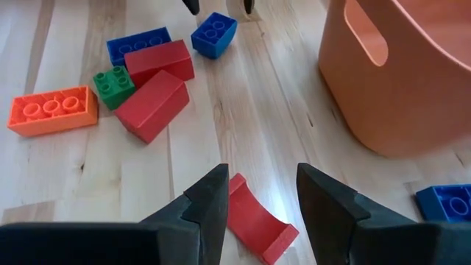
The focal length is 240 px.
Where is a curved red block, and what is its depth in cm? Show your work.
Location: (267, 235)
Opposite edges: (237, 236), (264, 208)
Size in the image = sqrt((264 - 237)^2 + (236 - 208)^2) = 39 px
Real size ≈ 3.0 cm
Distance from the camera = focal length * real size / size in the image = 240 * 3.0 / 39 = 18.5 cm
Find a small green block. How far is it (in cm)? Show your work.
Location: (113, 82)
Opposite edges: (99, 94), (130, 78)
Size in the image = sqrt((130 - 99)^2 + (94 - 78)^2) = 35 px
Real size ≈ 3.1 cm
Distance from the camera = focal length * real size / size in the image = 240 * 3.1 / 35 = 21.3 cm
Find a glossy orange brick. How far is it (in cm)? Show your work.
Location: (53, 111)
Opposite edges: (48, 92), (55, 131)
Size in the image = sqrt((55 - 48)^2 + (131 - 92)^2) = 40 px
Real size ≈ 3.6 cm
Distance from the camera = focal length * real size / size in the image = 240 * 3.6 / 40 = 21.6 cm
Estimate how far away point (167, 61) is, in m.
0.230
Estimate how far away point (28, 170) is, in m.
0.202
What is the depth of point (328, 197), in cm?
7.2
